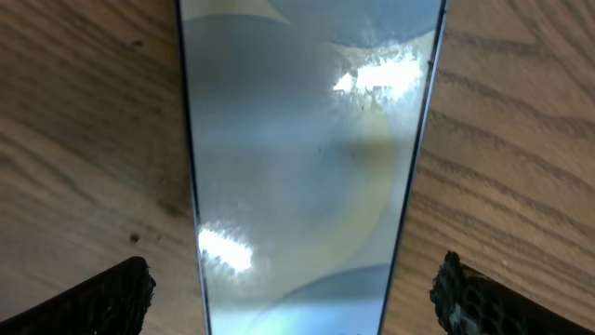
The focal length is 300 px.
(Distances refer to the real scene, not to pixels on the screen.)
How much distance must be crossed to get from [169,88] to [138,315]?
0.070m

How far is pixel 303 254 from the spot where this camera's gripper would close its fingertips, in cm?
1.9

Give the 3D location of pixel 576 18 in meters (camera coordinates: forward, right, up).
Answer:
(0.099, 0.092, 0.049)

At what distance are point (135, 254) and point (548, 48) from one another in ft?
0.551

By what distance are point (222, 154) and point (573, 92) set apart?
0.415ft

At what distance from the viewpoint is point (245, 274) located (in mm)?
116

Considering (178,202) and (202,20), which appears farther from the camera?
(178,202)

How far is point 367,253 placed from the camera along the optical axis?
0.382ft

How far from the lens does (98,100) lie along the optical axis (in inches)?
3.77

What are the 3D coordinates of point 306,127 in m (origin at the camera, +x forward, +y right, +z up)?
(0.096, 0.003, 0.013)

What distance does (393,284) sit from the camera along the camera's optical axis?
13.5cm

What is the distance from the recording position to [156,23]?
0.089m

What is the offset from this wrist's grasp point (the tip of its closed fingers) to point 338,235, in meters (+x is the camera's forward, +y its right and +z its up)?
(0.017, 0.016, 0.009)

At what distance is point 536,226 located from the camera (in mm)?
130

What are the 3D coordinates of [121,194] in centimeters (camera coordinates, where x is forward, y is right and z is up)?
(10.9, -6.4, -1.0)

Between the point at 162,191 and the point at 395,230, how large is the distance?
87mm

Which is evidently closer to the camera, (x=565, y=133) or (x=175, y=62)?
(x=175, y=62)

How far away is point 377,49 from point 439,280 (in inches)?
3.02

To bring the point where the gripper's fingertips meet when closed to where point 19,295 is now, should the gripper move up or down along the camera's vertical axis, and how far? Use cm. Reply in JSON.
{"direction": "down", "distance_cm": 1.8}

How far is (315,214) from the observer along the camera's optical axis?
0.108m

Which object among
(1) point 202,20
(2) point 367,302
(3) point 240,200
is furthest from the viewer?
(2) point 367,302

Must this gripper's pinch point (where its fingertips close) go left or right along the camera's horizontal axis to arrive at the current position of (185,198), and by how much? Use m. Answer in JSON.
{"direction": "left", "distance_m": 0.040}

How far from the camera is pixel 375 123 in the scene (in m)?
0.097

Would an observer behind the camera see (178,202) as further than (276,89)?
Yes

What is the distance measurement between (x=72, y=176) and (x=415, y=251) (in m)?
0.135

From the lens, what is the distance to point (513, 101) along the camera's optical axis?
0.108m

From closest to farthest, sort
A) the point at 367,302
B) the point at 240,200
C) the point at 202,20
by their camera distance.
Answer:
the point at 202,20
the point at 240,200
the point at 367,302
